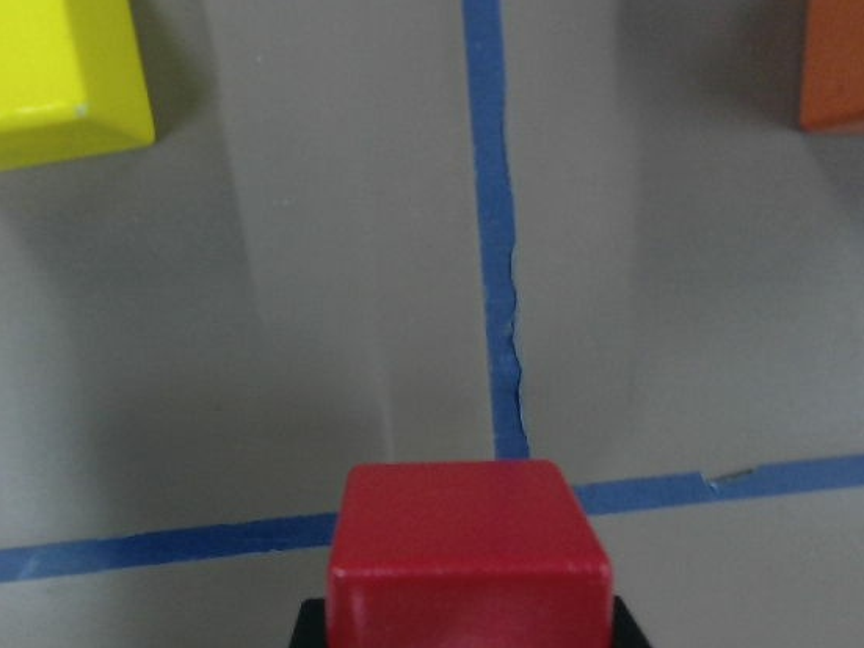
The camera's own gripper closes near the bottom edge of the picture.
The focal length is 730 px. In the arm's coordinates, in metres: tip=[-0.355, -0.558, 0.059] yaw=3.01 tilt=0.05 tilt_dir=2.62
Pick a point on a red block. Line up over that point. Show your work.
Red block: at (469, 601)
Where the gripper would land: (458, 637)
Error right in the picture ≈ -0.001 m
Error up in the picture ≈ 0.022 m
Picture right, in the arm's axes = (cos(yaw), sin(yaw)) = (cos(3.01), sin(3.01)) = (-0.991, 0.131)
Picture up, in the arm's axes = (-sin(yaw), cos(yaw)) = (-0.131, -0.991)
Move = error right × picture right + error up × picture up = -0.001 × (-0.991, 0.131) + 0.022 × (-0.131, -0.991) = (-0.002, -0.022) m
New position = tip + move = (-0.355, -0.558) + (-0.002, -0.022) = (-0.357, -0.580) m
Length of the move = √((-0.002)² + (-0.022)²) = 0.022 m
Lined up before the move (within 0.02 m)? 0.022 ≥ 0.02, so no
